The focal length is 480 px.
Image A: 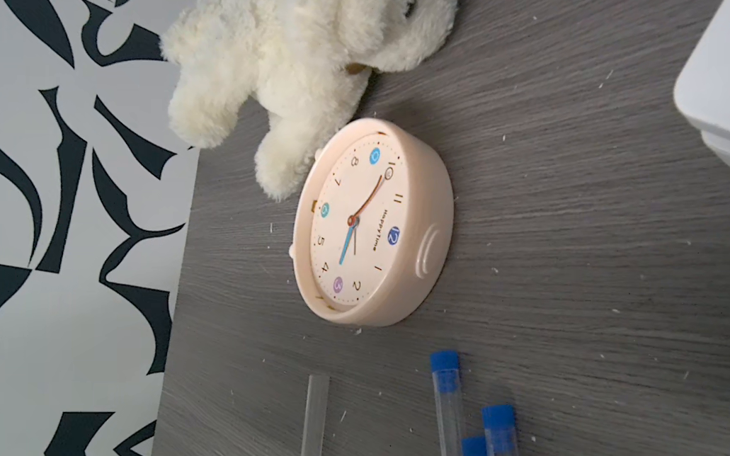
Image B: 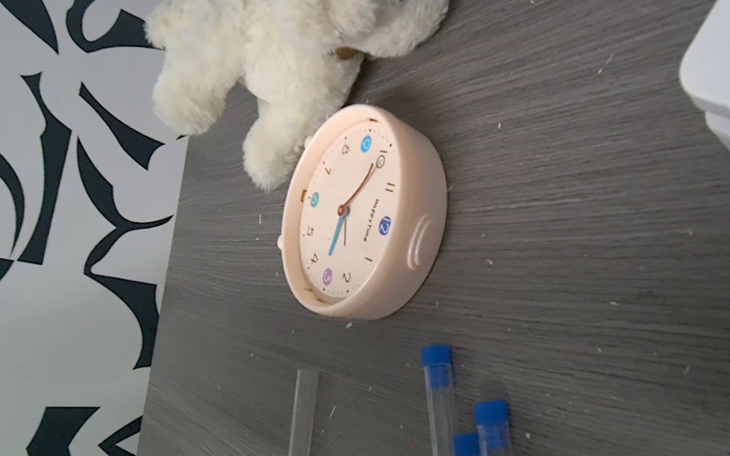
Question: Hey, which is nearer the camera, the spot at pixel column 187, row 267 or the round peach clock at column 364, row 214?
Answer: The round peach clock at column 364, row 214

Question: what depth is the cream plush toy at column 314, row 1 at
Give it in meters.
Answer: 0.260 m

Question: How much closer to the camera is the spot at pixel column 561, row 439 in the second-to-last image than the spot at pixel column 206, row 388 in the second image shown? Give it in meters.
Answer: 0.280 m

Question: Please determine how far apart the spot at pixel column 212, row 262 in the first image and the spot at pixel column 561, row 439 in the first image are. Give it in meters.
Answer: 0.459 m

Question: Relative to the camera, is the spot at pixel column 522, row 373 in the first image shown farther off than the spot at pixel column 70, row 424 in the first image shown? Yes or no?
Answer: No

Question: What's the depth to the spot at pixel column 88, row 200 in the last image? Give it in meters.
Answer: 0.646 m

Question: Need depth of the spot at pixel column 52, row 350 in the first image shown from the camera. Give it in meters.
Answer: 0.614 m

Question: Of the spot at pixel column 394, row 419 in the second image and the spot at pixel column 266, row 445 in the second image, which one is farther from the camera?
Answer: The spot at pixel column 266, row 445 in the second image

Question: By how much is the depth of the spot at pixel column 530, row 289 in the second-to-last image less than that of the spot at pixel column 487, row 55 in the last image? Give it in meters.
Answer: 0.043 m

